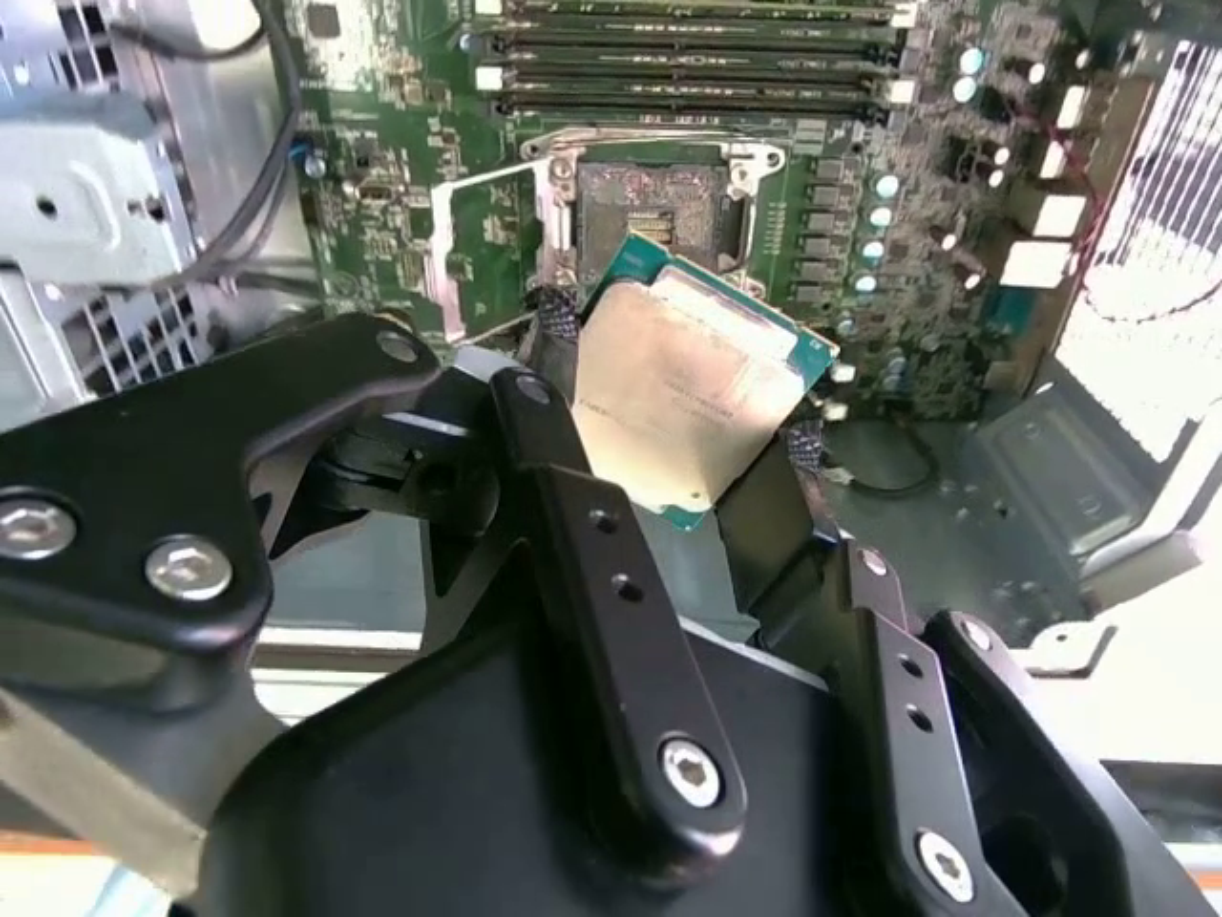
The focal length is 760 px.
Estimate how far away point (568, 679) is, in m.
0.070
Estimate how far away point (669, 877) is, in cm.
5.8
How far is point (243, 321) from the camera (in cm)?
36.1
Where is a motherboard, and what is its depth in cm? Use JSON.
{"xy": [846, 157], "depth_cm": 29.3}
